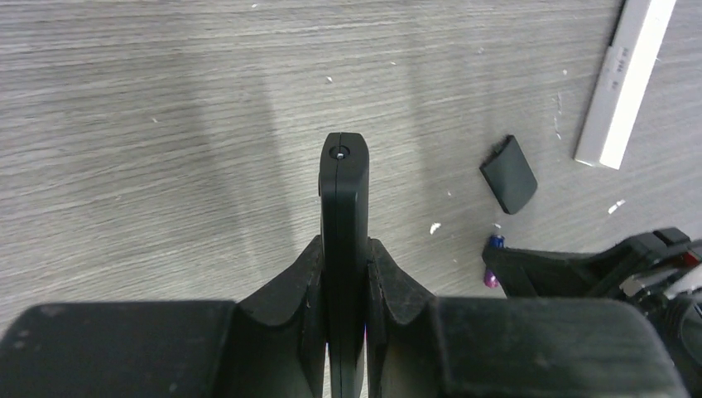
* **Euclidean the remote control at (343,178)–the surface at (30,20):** 16cm
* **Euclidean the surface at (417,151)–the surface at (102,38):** 19cm
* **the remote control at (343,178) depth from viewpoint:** 9cm
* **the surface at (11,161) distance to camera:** 16cm
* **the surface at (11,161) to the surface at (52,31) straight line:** 6cm
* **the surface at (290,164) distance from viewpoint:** 21cm
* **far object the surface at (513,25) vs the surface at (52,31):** The surface at (513,25)
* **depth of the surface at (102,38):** 16cm
